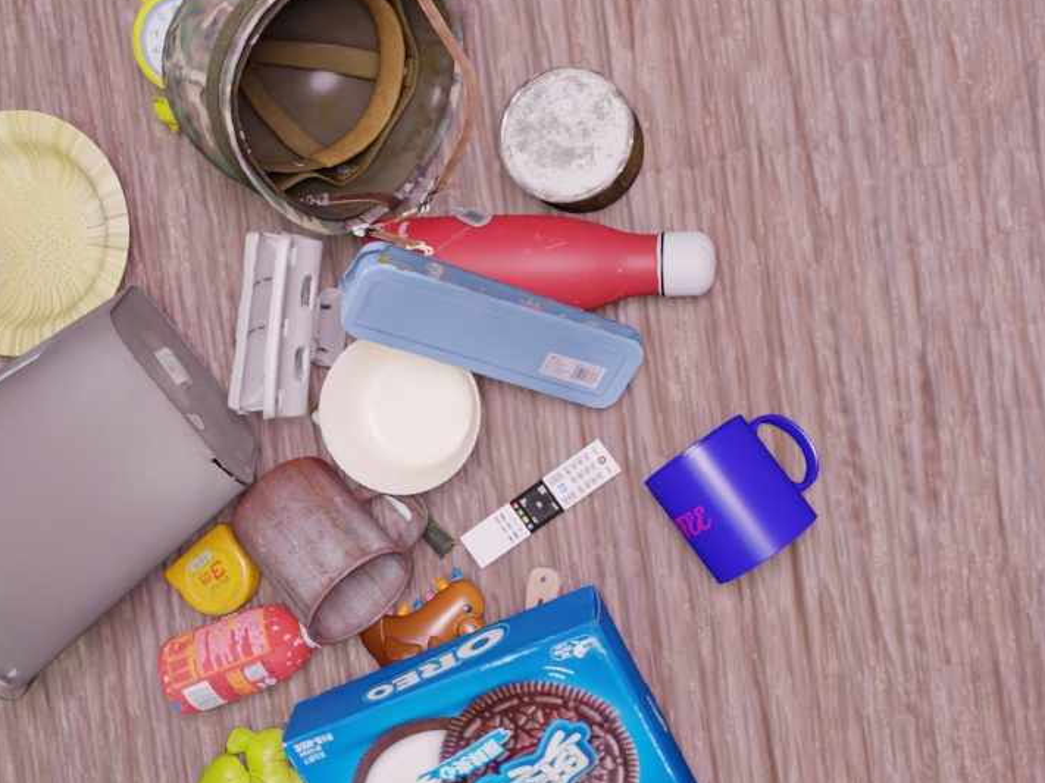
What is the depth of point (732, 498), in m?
0.864
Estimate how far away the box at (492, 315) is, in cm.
90.3
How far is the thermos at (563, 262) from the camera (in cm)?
92.6
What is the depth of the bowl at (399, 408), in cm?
95.8
